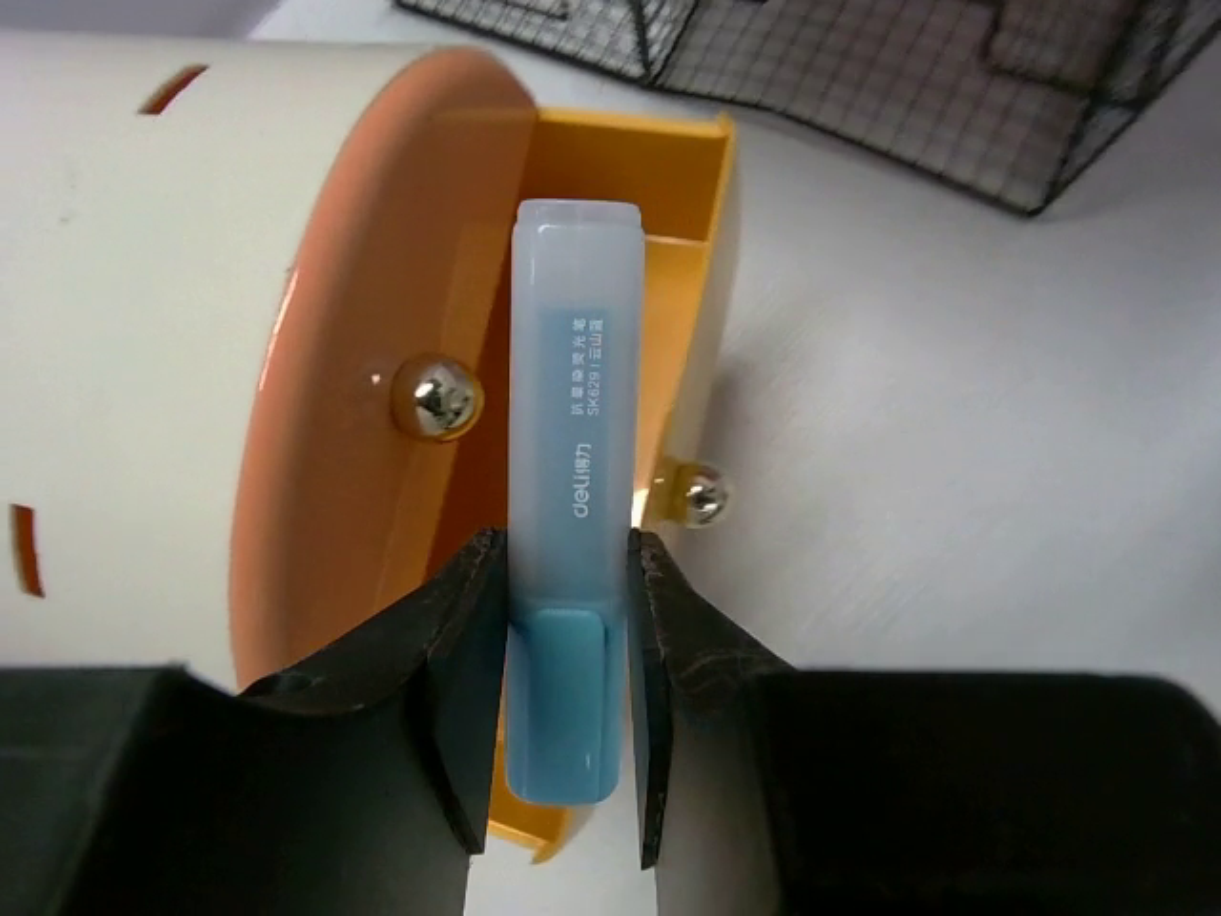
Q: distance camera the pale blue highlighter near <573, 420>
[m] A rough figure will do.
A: approximately 0.13 m
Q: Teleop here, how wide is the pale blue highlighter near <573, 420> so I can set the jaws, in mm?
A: approximately 22 mm
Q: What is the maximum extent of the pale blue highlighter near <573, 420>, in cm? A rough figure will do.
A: approximately 11 cm
